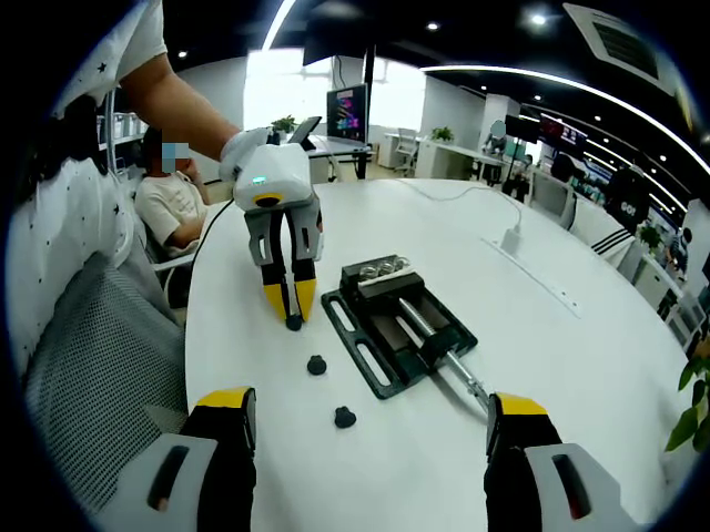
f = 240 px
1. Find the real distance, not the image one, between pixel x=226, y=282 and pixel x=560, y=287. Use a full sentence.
As the crow flies, pixel x=226, y=282 to pixel x=560, y=287 is 599 mm.
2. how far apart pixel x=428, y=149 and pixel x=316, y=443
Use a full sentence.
The distance separating pixel x=428, y=149 and pixel x=316, y=443 is roughly 3657 mm.
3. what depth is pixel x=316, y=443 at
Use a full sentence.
The distance from the camera to pixel x=316, y=443 is 157 mm.
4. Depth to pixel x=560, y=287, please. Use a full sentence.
From the lens, pixel x=560, y=287 is about 355 mm away.
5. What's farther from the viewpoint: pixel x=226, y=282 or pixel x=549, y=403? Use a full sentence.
Of pixel x=226, y=282 and pixel x=549, y=403, the camera is farther from pixel x=226, y=282.
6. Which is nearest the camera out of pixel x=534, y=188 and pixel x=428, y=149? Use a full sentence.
Looking at pixel x=534, y=188 and pixel x=428, y=149, the camera sits closer to pixel x=534, y=188.
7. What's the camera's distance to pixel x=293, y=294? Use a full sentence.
In camera coordinates, pixel x=293, y=294 has a depth of 295 mm.
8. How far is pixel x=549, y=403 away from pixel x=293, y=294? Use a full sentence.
Pixel x=293, y=294 lies at a distance from pixel x=549, y=403 of about 346 mm.
